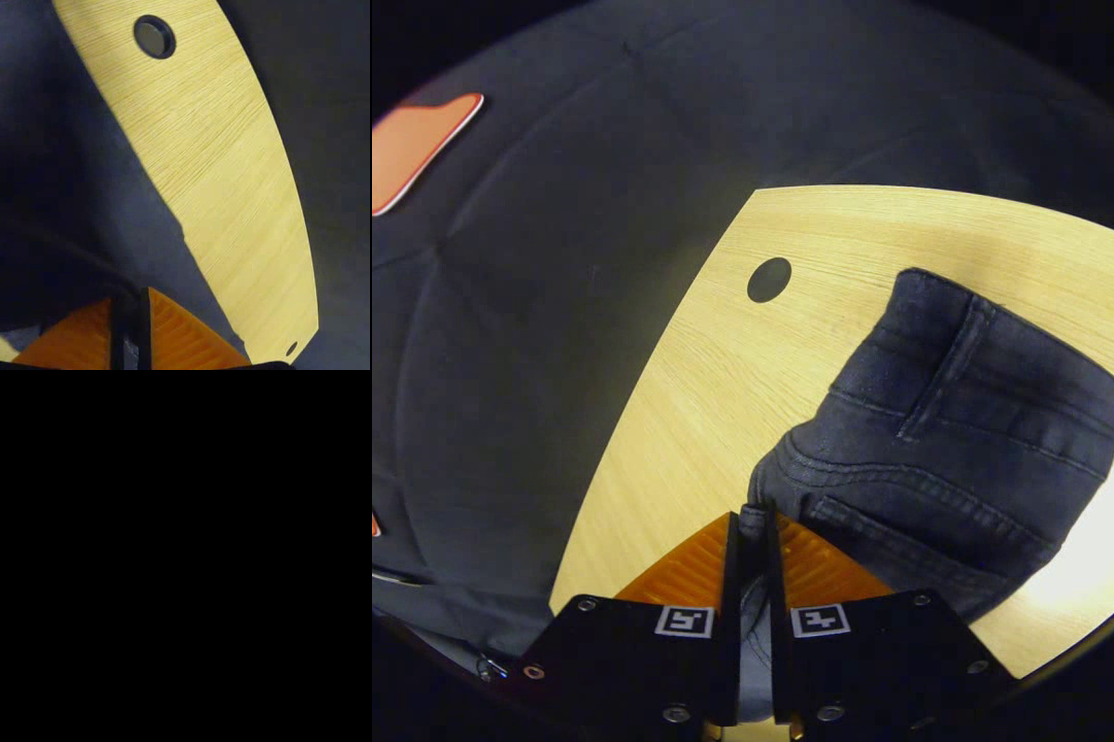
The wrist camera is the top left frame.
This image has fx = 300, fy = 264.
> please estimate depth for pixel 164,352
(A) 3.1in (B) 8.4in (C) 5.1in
(A) 3.1in
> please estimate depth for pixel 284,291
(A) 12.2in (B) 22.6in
(B) 22.6in
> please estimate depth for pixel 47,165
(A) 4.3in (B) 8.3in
(B) 8.3in
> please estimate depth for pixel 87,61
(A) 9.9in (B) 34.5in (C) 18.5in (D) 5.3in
(A) 9.9in
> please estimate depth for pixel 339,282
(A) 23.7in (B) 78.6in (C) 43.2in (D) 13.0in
(A) 23.7in
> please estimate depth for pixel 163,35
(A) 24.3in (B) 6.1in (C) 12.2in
(C) 12.2in
